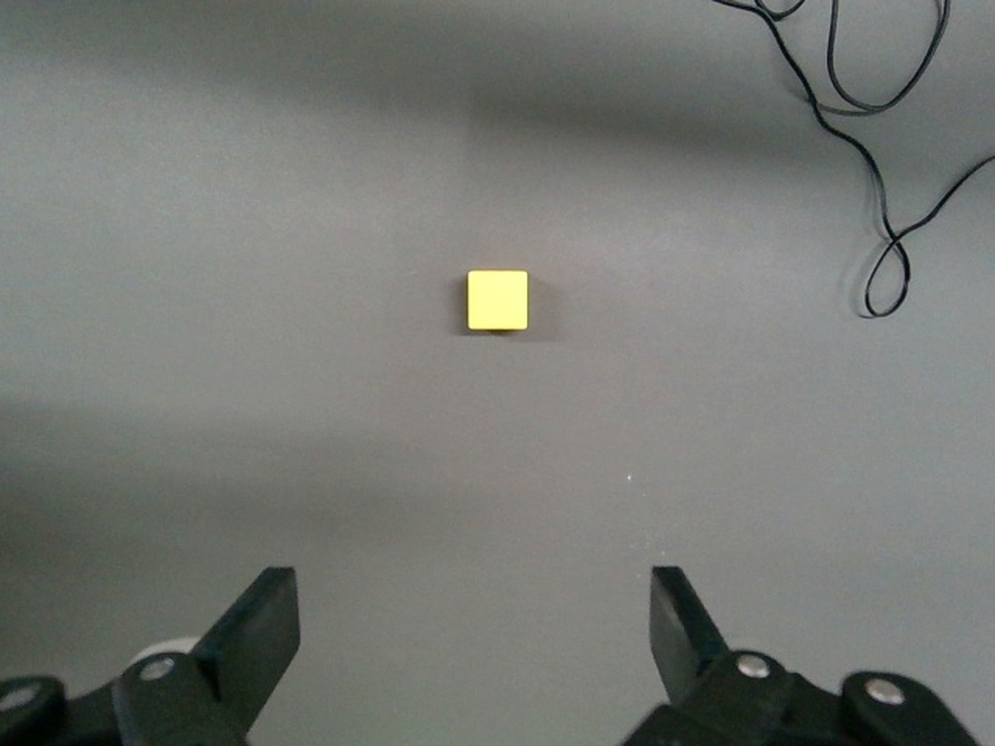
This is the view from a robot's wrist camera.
**will need to grip the bright yellow block, how wide is it
In centimetres, please. Leave out the unit.**
5.1

